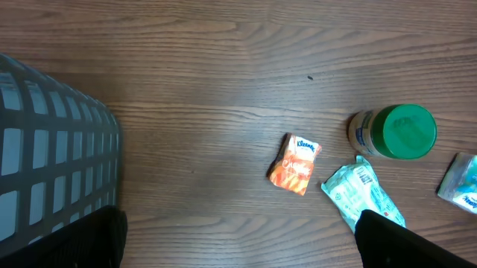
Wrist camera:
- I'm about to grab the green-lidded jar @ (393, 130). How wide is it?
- 6.1 cm
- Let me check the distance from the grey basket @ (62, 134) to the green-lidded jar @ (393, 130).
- 33.0 cm
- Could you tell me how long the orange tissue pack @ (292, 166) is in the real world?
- 7.3 cm
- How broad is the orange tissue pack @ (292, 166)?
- 5.1 cm
